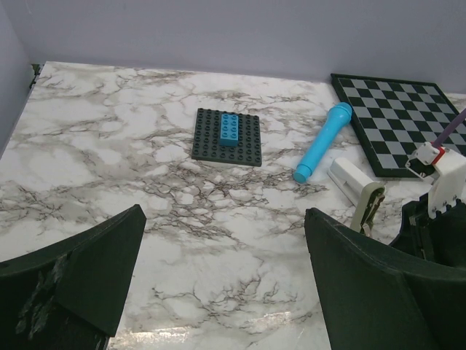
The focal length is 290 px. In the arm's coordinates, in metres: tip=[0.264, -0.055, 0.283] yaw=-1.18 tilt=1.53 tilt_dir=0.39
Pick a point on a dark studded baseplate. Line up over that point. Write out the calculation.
Dark studded baseplate: pixel (207, 137)
Going straight down, the gripper lands at: (194, 322)
Offset right in the picture ≈ -0.005 m (as if seen from straight overhead; perspective puts the point's pixel right of the landing spot)
Offset up in the picture ≈ 0.313 m
Picture right, in the arm's axes = (cos(yaw), sin(yaw)) = (cos(-1.18), sin(-1.18)) = (0.381, -0.925)
Picture up, in the arm's axes = (-sin(yaw), cos(yaw)) = (0.925, 0.381)
Move = offset right × picture right + offset up × picture up = -0.005 × (0.381, -0.925) + 0.313 × (0.925, 0.381) = (0.288, 0.124) m
Target = tip + move = (0.264, -0.055) + (0.288, 0.124) = (0.552, 0.069) m
Length of the move = √(0.288² + 0.124²) = 0.314 m
Lined up before the move (within 0.02 m)? 0.314 ≥ 0.02, so no
